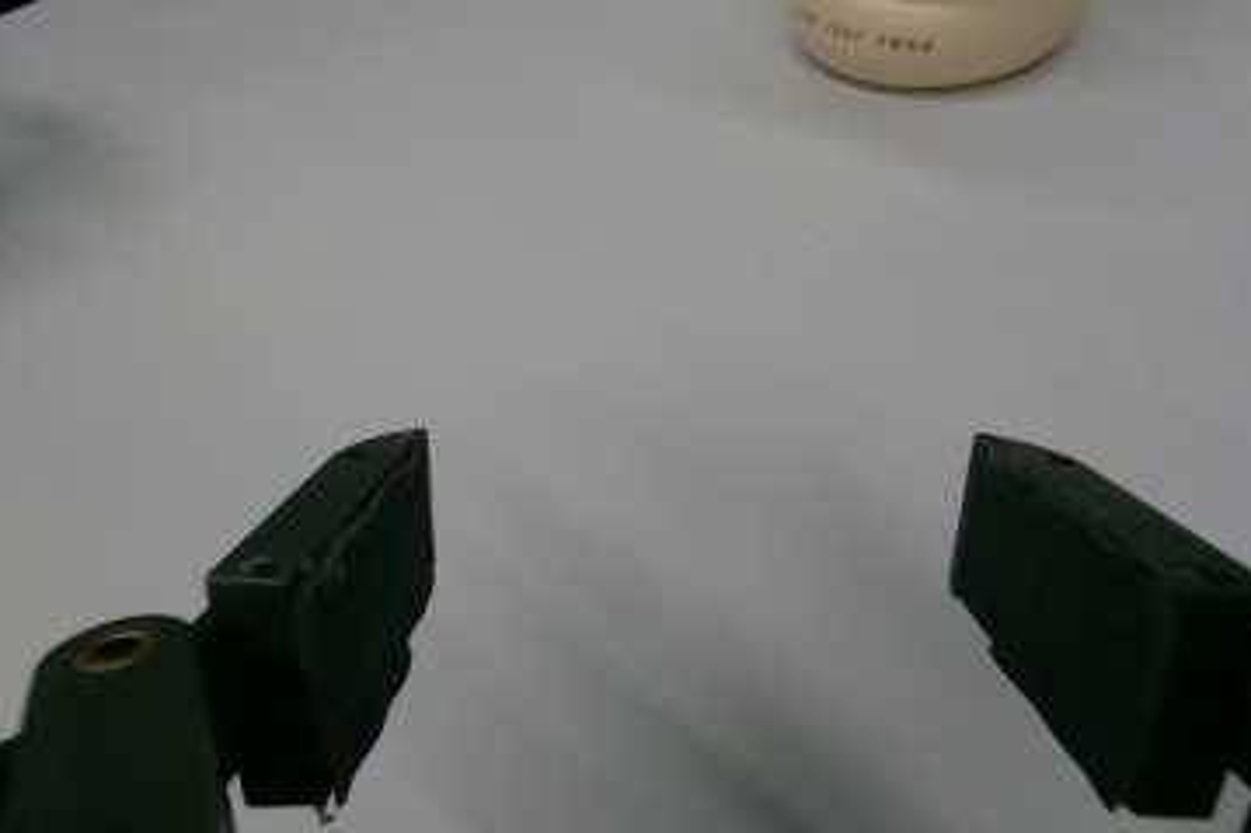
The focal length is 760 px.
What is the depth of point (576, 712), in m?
0.144
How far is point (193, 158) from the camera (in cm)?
31.8
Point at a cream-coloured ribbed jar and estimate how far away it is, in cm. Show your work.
Position in the image: (890, 43)
Edge pixels: (803, 43), (1057, 43)
Size in the image = 1057 - 803 = 254 px
True size ~ 8.2 cm
Distance from the camera = focal length * true size / size in the image = 760 * 8.2 / 254 = 24.5 cm
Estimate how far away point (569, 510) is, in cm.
17.4
